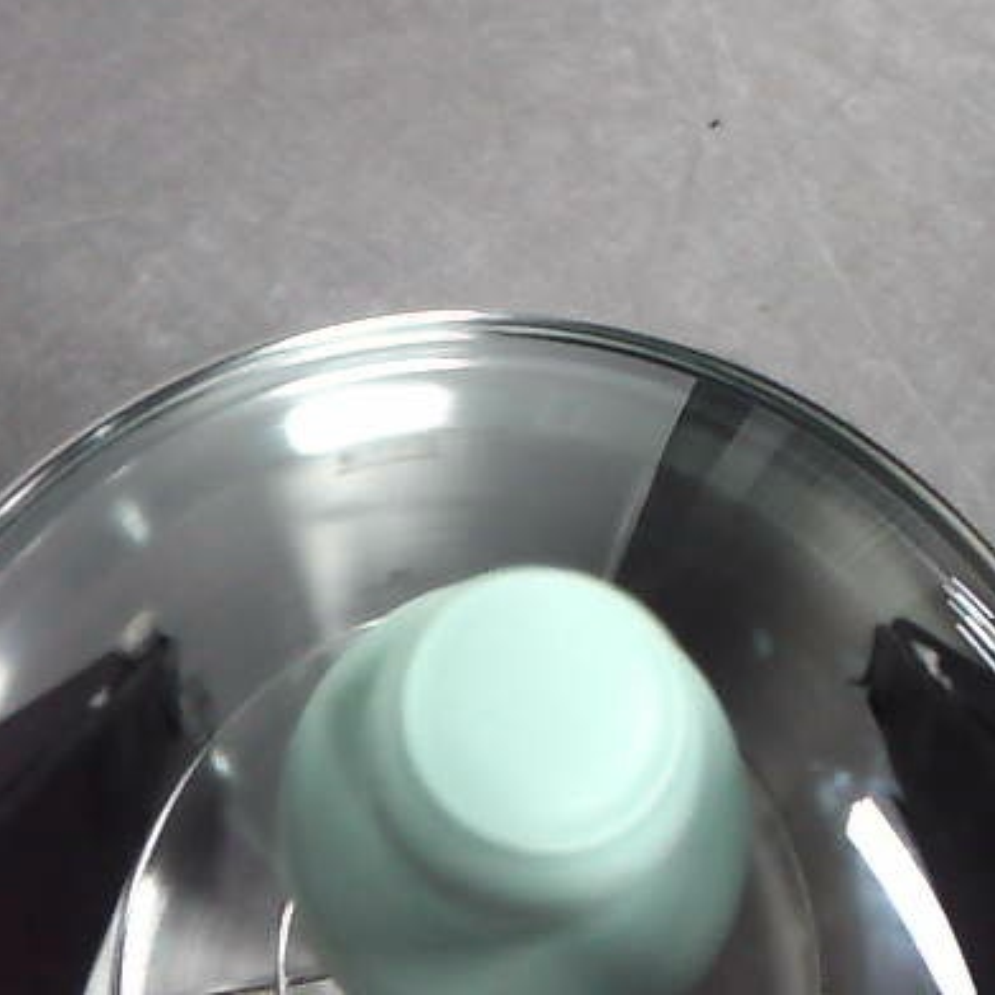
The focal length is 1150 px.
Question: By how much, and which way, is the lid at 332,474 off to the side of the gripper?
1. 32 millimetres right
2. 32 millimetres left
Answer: 2.

